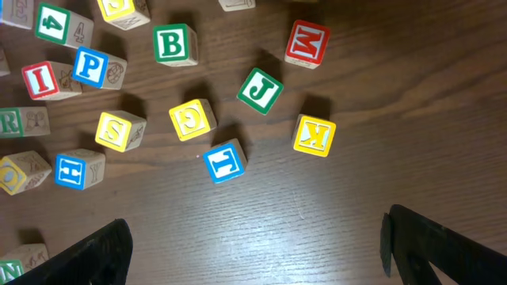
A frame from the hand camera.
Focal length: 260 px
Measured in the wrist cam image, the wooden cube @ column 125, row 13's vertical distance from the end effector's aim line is 8.1 centimeters up.
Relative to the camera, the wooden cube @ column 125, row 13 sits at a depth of 21.7 centimeters.
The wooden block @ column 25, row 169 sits 25.2 centimeters from the camera.
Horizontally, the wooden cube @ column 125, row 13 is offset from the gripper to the left.
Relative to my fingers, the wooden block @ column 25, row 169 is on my left.
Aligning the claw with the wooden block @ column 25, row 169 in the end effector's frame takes 22.4 centimeters left and 5.9 centimeters down.
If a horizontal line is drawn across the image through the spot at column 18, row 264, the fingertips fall above it.
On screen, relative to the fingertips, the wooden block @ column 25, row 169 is higher.
